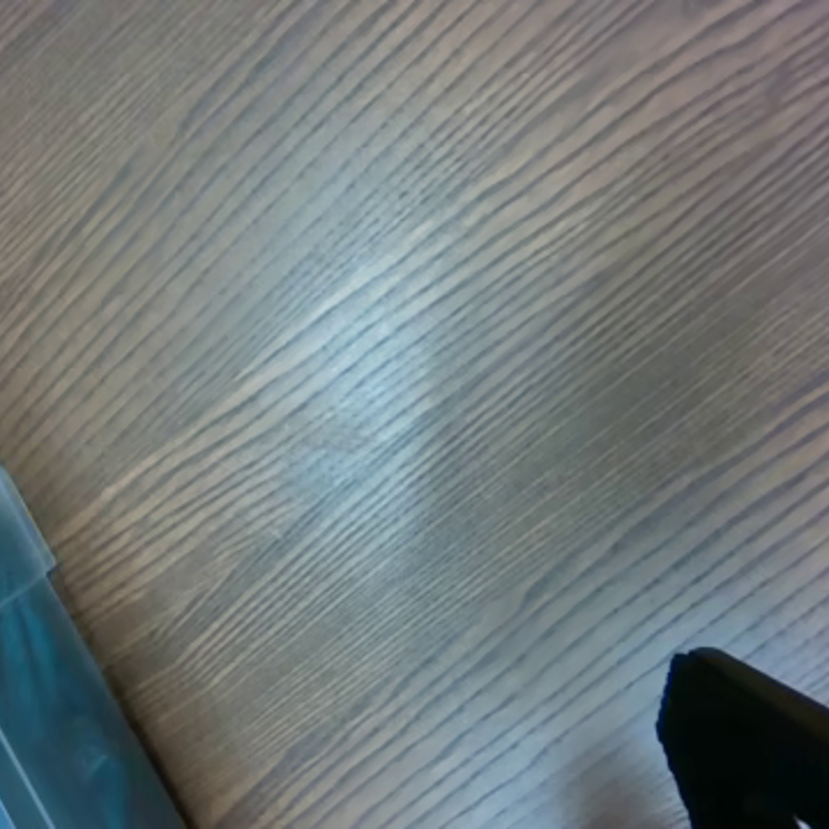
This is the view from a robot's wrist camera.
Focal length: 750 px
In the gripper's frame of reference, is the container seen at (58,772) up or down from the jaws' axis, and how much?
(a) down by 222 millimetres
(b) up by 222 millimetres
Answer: (a) down by 222 millimetres
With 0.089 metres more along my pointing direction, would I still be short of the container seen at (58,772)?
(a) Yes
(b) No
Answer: (a) Yes
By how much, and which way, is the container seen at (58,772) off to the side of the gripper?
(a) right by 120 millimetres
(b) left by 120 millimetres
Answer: (b) left by 120 millimetres
